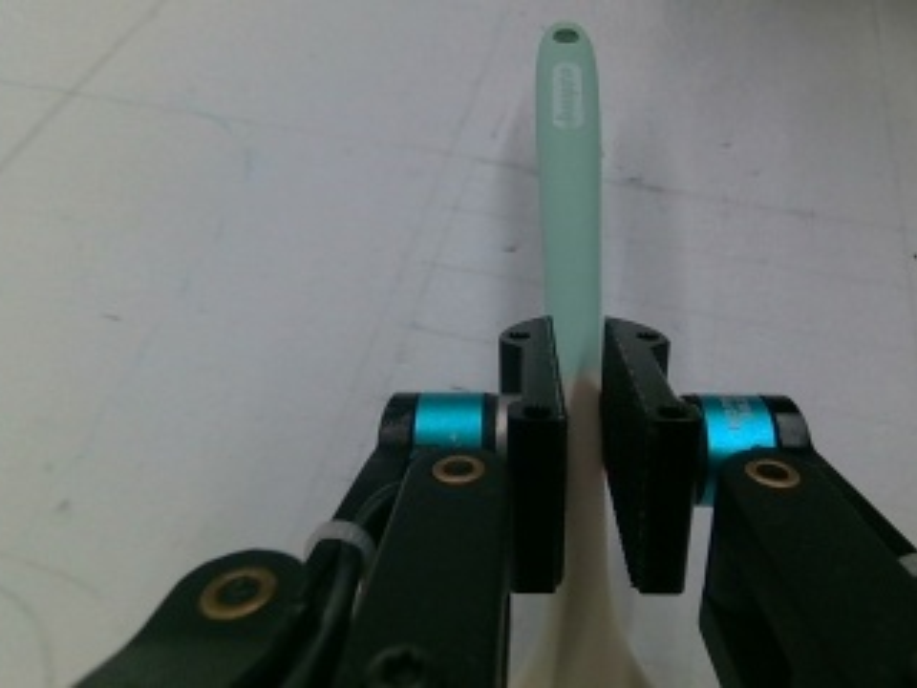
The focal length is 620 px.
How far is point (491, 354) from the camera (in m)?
0.15
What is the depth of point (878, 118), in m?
0.20
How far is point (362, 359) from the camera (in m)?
0.15
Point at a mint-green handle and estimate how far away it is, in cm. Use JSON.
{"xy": [565, 78], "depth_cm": 14.6}
